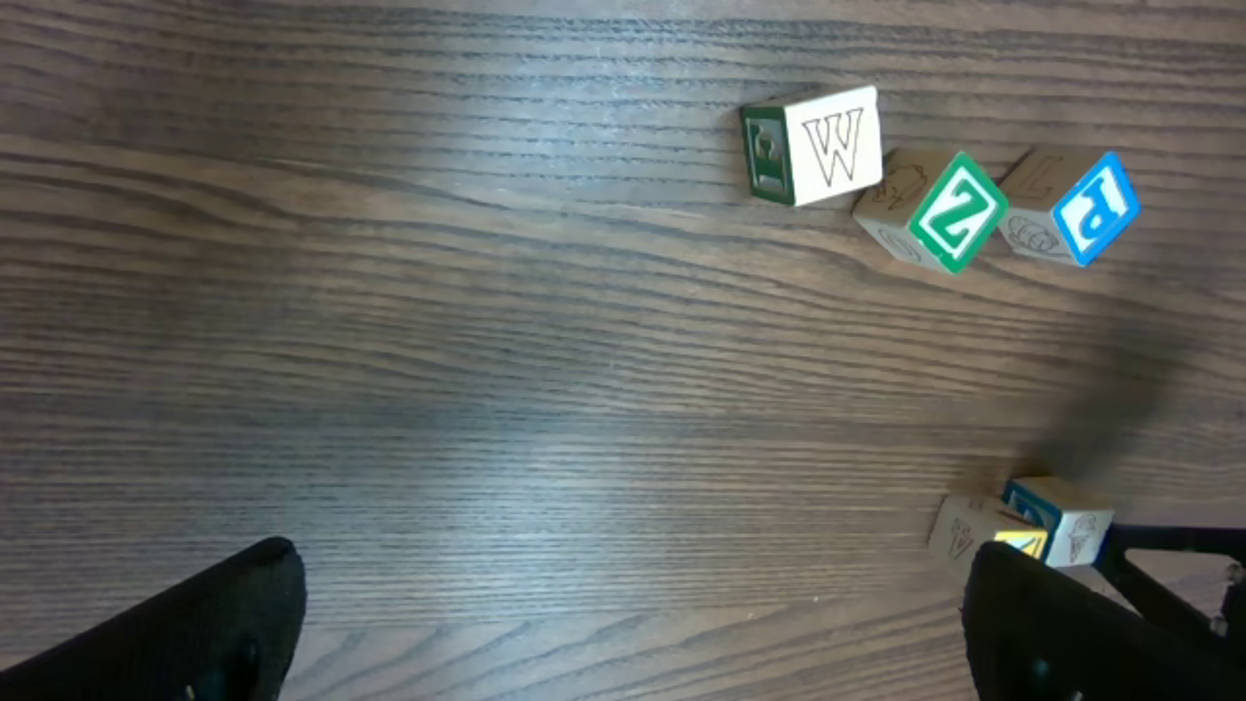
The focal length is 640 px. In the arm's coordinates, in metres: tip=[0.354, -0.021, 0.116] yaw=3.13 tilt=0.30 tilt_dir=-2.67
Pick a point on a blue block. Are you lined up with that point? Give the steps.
Blue block: pixel (1091, 203)
Spot straight below the gripper: (521, 339)
Gap right in the image ≈ 0.195 m
Gap up in the image ≈ 0.045 m
Image right, in the arm's axes = (cos(yaw), sin(yaw)) = (cos(3.13), sin(3.13)) = (-1.000, 0.012)
Image up, in the arm's axes = (-sin(yaw), cos(yaw)) = (-0.012, -1.000)
Move = gap right × image right + gap up × image up = 0.195 × (-1.000, 0.012) + 0.045 × (-0.012, -1.000) = (-0.196, -0.043) m
Target = tip + move = (0.354, -0.021) + (-0.196, -0.043) = (0.158, -0.064) m
Distance to move = √((-0.196)² + (-0.043)²) = 0.201 m
Lined up (within 0.02 m)? 0.201 ≥ 0.02, so no
